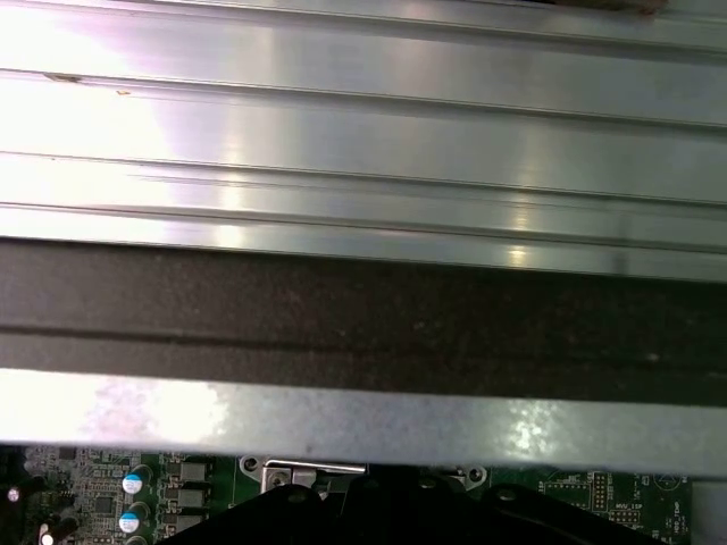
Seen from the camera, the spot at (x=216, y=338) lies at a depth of 4.1 cm.
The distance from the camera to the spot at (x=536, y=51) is 22.4 cm.
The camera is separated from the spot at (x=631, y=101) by 22.5 cm.
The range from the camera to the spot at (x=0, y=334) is 4.0 cm.
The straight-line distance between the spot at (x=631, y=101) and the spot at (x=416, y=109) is 10.9 cm.
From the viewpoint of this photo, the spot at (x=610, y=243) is 23.6 cm away.
